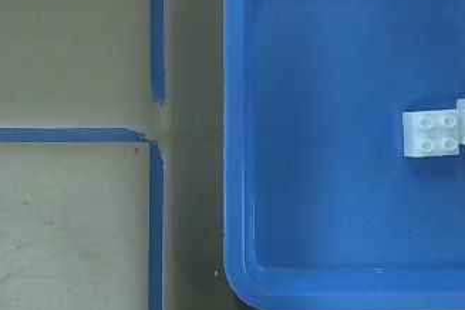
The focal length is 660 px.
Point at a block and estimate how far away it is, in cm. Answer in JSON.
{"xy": [431, 131], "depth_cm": 46.1}
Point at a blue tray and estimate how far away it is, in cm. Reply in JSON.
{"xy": [359, 24], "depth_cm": 47.7}
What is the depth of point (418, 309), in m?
0.461
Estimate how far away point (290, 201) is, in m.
0.485
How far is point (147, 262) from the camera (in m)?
0.488
